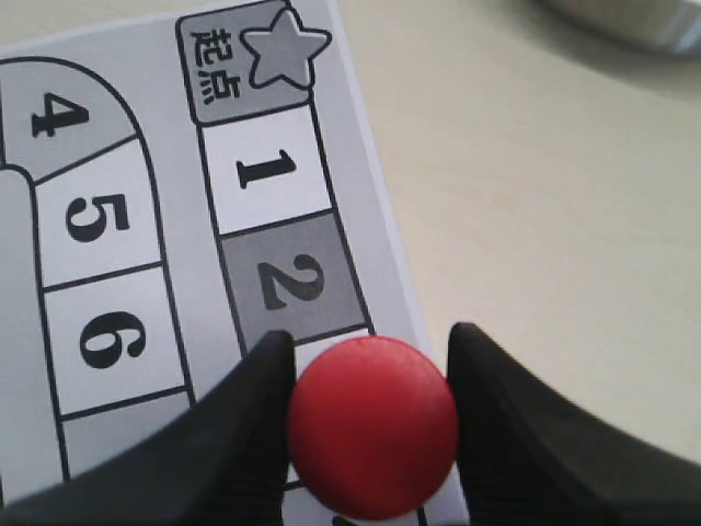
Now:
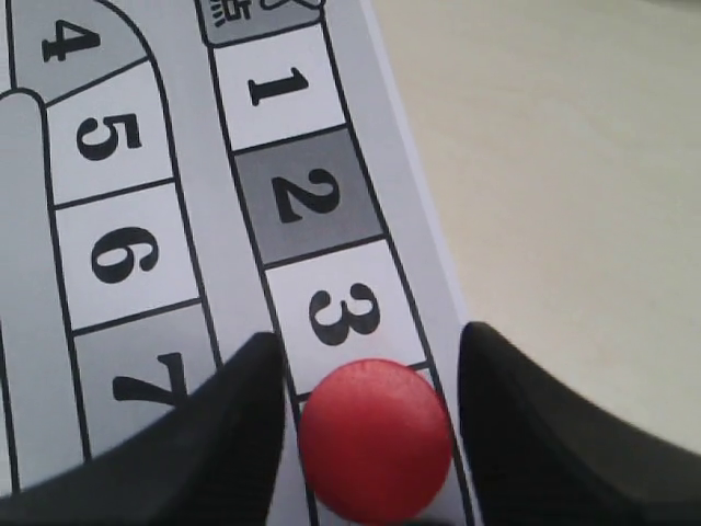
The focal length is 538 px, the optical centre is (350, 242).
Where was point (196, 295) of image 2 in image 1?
[182, 382]
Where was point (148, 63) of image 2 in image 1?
[137, 140]
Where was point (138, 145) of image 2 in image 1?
[126, 226]
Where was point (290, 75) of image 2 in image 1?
[278, 157]
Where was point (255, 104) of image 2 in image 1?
[243, 187]
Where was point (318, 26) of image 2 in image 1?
[306, 108]
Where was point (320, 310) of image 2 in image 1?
hidden
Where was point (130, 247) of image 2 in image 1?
[118, 332]
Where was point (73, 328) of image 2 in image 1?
[62, 412]
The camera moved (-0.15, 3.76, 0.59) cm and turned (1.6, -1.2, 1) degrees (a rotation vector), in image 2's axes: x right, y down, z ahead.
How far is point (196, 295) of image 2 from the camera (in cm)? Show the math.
In image 1: (182, 382)
Lens distortion: small
With the camera's turn undone = (182, 382) rotated by (-1.6, 1.2, -1) degrees = (196, 400)
Disparity in y = 400 - 295 = 105 px
Pixels from centre = 400 - 242 = 158 px
Depth = (focal length * move down - pixels from centre * move ahead) / disparity = (538 * 3.76 - 158 * 0.59) / 105 = (2022.88 - 93.22) / 105 = 1929.66 / 105 = 18.4 cm
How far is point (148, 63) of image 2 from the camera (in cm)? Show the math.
In image 1: (137, 140)
Lens distortion: small
With the camera's turn undone = (137, 140) rotated by (-1.6, 1.2, -1) degrees = (149, 160)
Disparity in y = 160 - 63 = 97 px
Pixels from centre = 160 - 242 = -82 px
Depth = (focal length * move down - pixels from centre * move ahead) / disparity = (538 * 3.76 - (-82) * 0.59) / 97 = (2022.88 - (-48.38)) / 97 = 2071.26 / 97 = 21.4 cm
